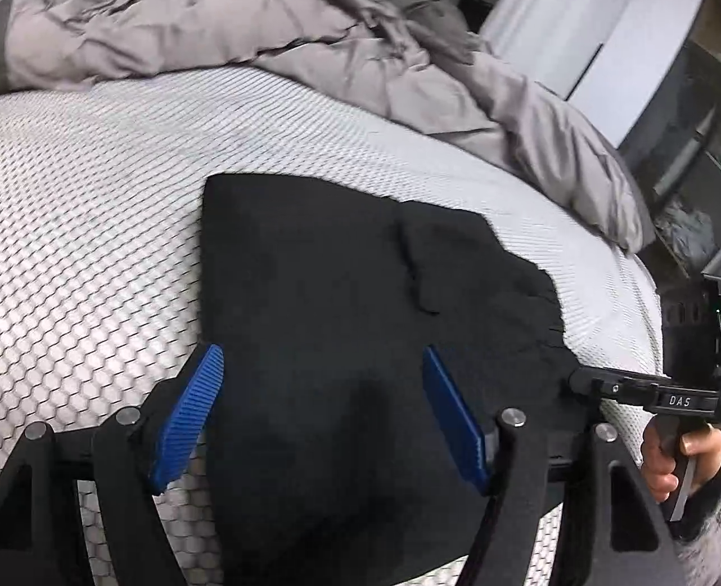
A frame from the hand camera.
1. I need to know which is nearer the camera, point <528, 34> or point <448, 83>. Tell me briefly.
Going with point <448, 83>.
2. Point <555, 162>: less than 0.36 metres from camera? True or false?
False.
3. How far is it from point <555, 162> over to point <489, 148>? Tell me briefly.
Roughly 0.18 metres.
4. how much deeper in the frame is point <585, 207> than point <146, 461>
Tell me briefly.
Roughly 0.63 metres.
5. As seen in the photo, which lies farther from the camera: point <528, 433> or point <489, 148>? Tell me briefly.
It's point <489, 148>.
